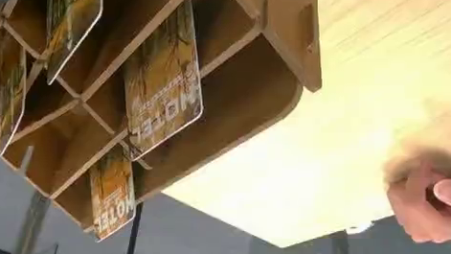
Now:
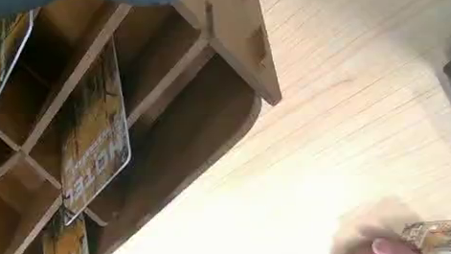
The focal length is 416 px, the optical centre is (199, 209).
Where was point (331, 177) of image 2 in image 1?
[388, 88]
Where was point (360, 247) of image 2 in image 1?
[417, 163]
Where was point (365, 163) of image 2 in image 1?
[428, 73]
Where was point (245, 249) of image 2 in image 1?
[293, 162]
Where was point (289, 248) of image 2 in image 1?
[339, 162]
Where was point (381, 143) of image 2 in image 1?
[449, 49]
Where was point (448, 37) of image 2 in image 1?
out of view
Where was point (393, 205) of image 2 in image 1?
out of view
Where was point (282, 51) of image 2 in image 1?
out of view
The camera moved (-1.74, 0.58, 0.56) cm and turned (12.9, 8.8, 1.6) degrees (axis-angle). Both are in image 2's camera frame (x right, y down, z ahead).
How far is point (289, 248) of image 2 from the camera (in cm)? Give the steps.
Same point in image 1: (339, 162)
Lens distortion: small
With the camera's turn undone = (339, 162) rotated by (-12.9, -8.8, -1.6) degrees = (271, 253)
Shift in x = 271 − 289 = -18 px
Pixels from centre = 271 − 199 = 72 px
Depth = (focal length × move right − pixels from centre × move ahead) ÷ shift = (416 × (-1.74) − 72 × 0.56) ÷ (-18) = (-723.84 − 40.32) ÷ (-18) = -764.16 ÷ (-18) = 42.5 cm
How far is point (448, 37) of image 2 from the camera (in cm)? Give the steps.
Same point in image 1: out of view, so can't triangulate
Estimated depth ≈ 25.5 cm
